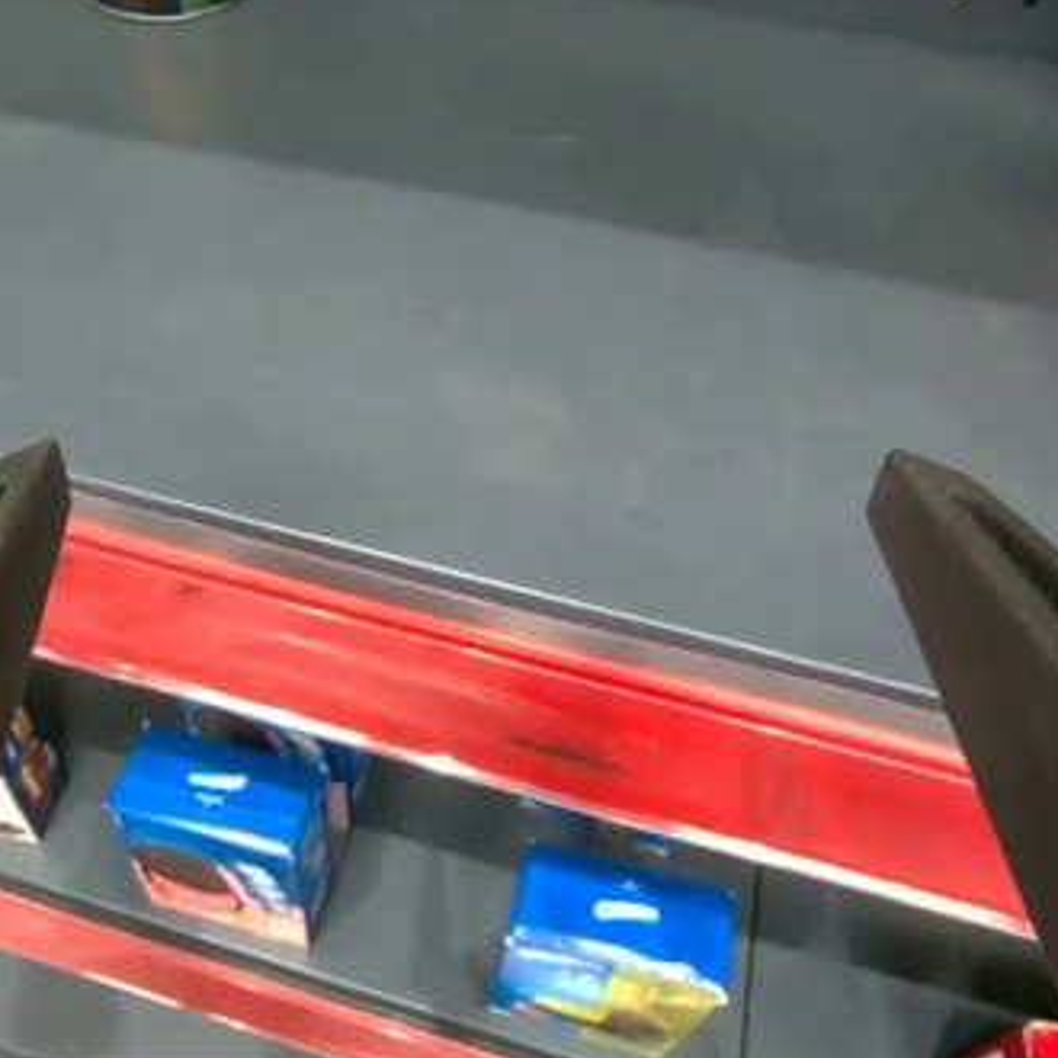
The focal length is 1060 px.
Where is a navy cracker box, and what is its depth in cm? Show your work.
Location: (617, 966)
Endpoints: (511, 929), (728, 983)
Apparent span = √((728 - 511)² + (983 - 929)²) = 224 px
Real span ≈ 8.6 cm
Depth = focal length · real span / apparent span = 1060 · 8.6 / 224 = 40.7 cm
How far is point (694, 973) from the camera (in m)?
0.410
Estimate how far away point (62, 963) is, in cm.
57.6
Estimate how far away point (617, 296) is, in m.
0.332
